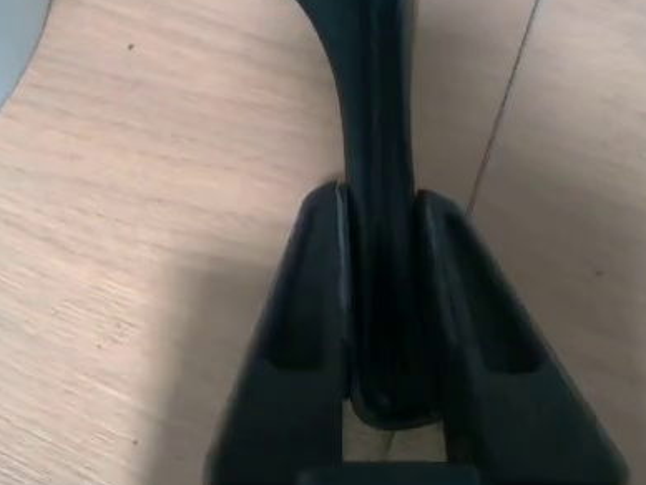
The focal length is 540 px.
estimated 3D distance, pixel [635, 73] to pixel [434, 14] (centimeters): 6
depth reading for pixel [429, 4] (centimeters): 17
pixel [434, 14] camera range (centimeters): 17
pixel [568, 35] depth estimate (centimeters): 16
